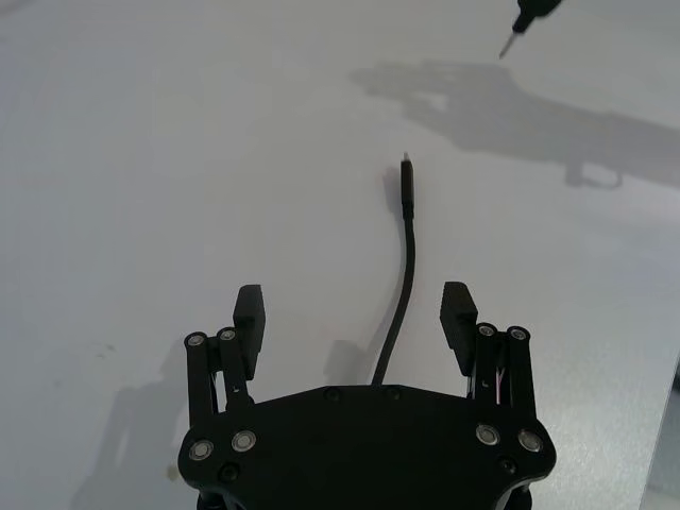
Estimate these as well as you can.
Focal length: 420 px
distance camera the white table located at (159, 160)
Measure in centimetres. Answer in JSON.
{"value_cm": 27.4}
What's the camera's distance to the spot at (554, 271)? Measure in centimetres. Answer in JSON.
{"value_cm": 24.7}
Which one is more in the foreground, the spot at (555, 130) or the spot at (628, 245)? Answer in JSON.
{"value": "spot at (628, 245)"}
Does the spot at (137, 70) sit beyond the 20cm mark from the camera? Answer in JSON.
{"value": true}
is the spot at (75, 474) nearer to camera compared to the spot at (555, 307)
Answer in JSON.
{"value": true}
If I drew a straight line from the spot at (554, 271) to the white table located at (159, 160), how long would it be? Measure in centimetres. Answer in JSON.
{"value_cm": 25.7}
